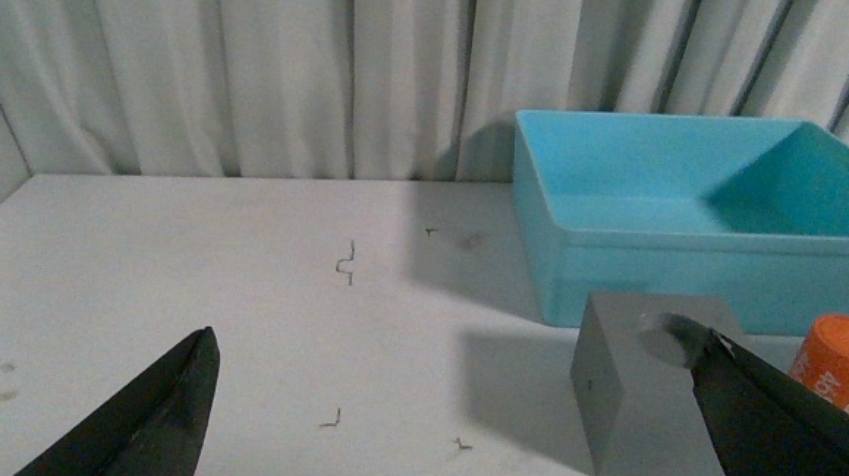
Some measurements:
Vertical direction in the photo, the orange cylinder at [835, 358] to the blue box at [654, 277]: up.
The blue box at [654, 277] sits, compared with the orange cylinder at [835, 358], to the left in the photo.
